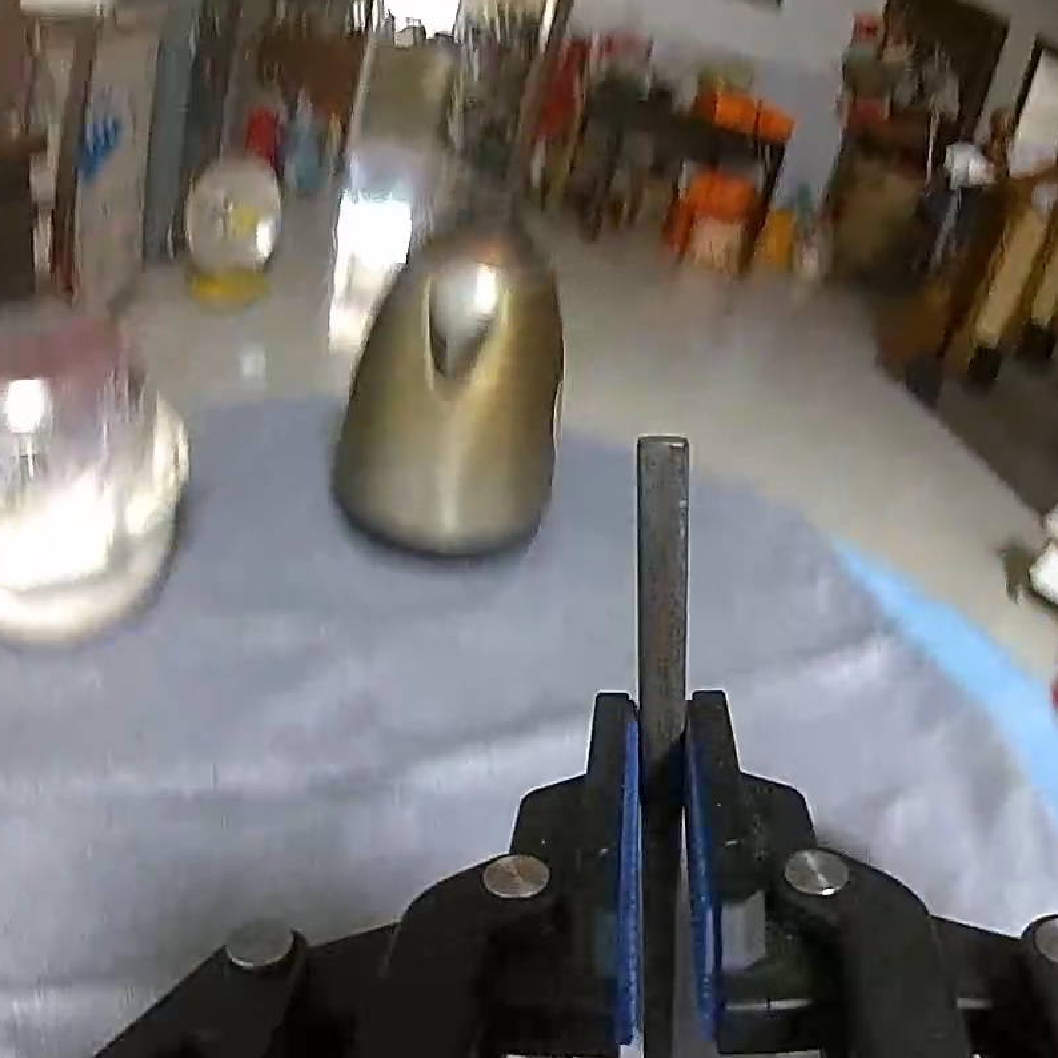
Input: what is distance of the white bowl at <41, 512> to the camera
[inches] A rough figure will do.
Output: 14 inches
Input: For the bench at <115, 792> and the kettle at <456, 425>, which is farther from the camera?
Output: the kettle
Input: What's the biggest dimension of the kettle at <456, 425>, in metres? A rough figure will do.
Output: 0.22 metres
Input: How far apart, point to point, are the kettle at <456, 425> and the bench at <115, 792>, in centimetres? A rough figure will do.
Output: 31 centimetres
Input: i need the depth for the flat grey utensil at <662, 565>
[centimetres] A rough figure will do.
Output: 12 centimetres
